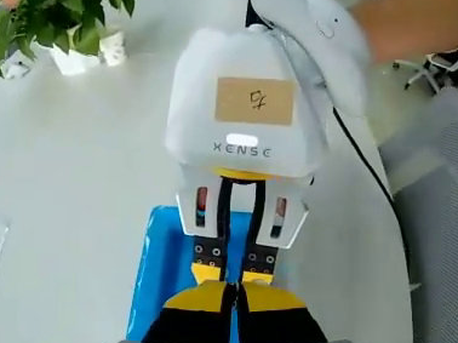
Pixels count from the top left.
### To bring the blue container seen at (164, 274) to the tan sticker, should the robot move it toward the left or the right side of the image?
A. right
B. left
A

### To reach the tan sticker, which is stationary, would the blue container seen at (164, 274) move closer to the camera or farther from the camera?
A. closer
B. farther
A

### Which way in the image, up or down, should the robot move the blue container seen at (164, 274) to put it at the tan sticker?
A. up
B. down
A

